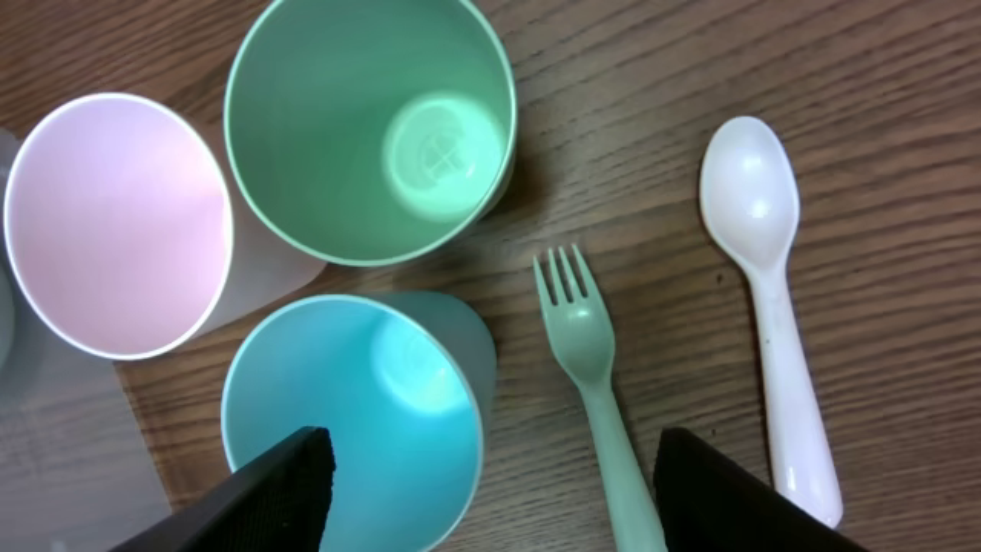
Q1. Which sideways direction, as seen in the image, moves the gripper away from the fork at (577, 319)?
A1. left

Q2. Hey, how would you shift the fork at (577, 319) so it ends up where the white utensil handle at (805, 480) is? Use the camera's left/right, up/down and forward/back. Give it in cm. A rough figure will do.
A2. right 9cm, down 6cm and back 1cm

